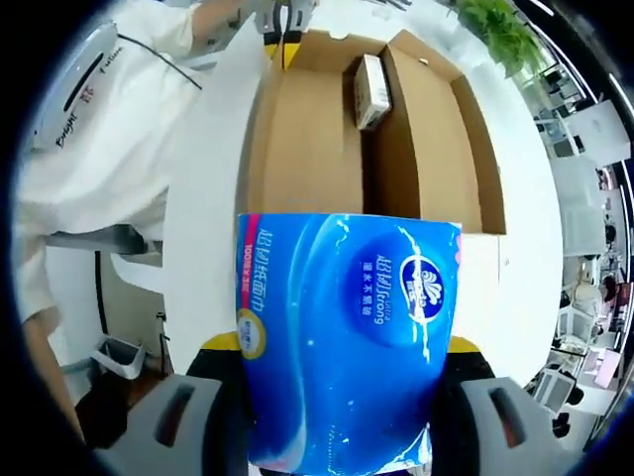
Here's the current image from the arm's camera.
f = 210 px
Question: Would you say the open cardboard box located at 297,139 or the blue tissue pack located at 347,342 is farther from the camera?
Answer: the open cardboard box

Question: The spot at 268,320 is how far from the camera, in centimetres?
Answer: 6.5 centimetres

Question: Tell which is farther away: the spot at 314,372 or the spot at 429,172.
Answer: the spot at 429,172

Question: The spot at 219,292 is how far from the camera, in centimetres?
Answer: 22.0 centimetres

Question: From the camera's point of view, is the spot at 375,87 or the spot at 393,336 farther away?
Answer: the spot at 375,87

